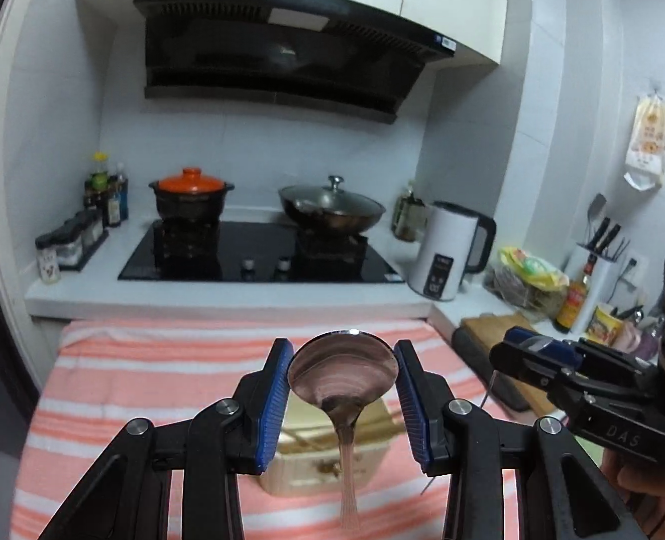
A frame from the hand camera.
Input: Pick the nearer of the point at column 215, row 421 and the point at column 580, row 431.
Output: the point at column 215, row 421
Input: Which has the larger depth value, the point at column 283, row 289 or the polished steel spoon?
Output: the point at column 283, row 289
